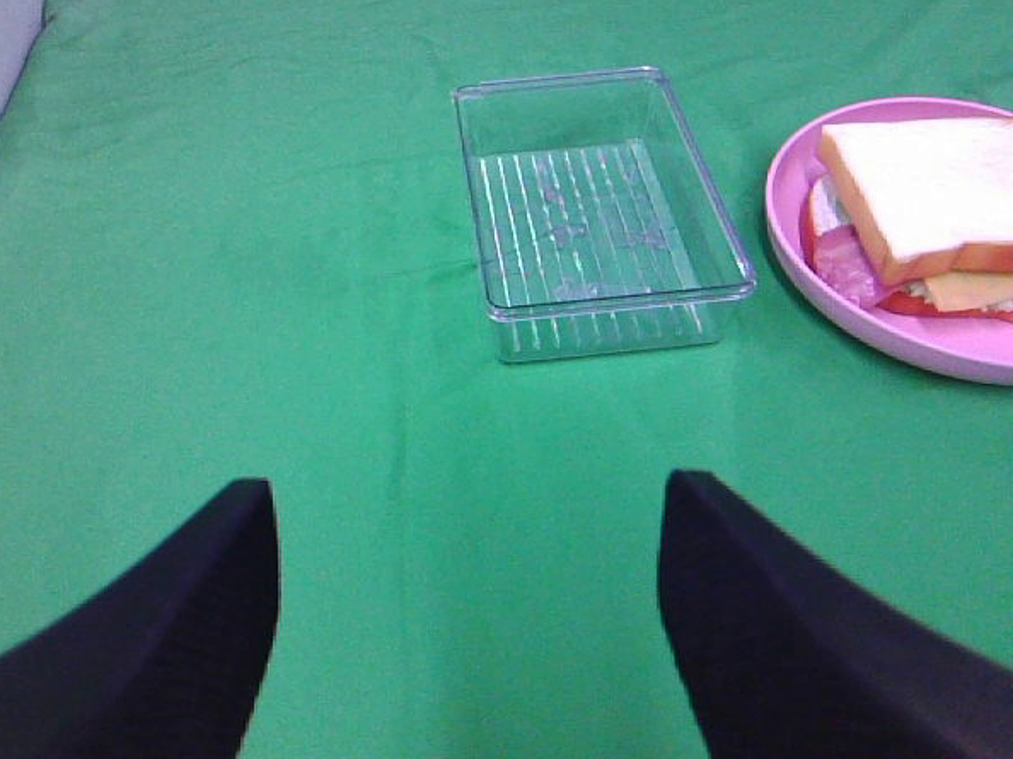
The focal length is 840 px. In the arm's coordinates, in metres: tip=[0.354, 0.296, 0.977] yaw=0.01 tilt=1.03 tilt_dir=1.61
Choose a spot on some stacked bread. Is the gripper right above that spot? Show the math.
Stacked bread: pixel (918, 191)
Where the gripper would land: below the picture
Error right in the picture ~ 0.232 m
Error up in the picture ~ 0.272 m
Picture right, in the arm's axes = (cos(yaw), sin(yaw)) = (cos(0.01), sin(0.01)) = (1.000, 0.010)
Picture up, in the arm's axes = (-sin(yaw), cos(yaw)) = (-0.010, 1.000)
Move = error right * picture right + error up * picture up = 0.232 * (1.000, 0.010) + 0.272 * (-0.010, 1.000) = (0.229, 0.274) m
New position = tip + move = (0.354, 0.296) + (0.229, 0.274) = (0.583, 0.570) m
Length of the move = sqrt(0.229**2 + 0.274**2) = 0.357 m
Lined up (within 0.02 m)? 0.357 >= 0.02, so no
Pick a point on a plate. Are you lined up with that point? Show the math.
Plate: pixel (816, 263)
Where the gripper would land: below the picture
Error right in the picture ~ 0.188 m
Error up in the picture ~ 0.257 m
Picture right, in the arm's axes = (cos(yaw), sin(yaw)) = (cos(0.01), sin(0.01)) = (1.000, 0.010)
Picture up, in the arm's axes = (-sin(yaw), cos(yaw)) = (-0.010, 1.000)
Move = error right * picture right + error up * picture up = 0.188 * (1.000, 0.010) + 0.257 * (-0.010, 1.000) = (0.185, 0.259) m
New position = tip + move = (0.354, 0.296) + (0.185, 0.259) = (0.539, 0.555) m
Length of the move = sqrt(0.185**2 + 0.259**2) = 0.318 m
Lined up (within 0.02 m)? 0.318 >= 0.02, so no
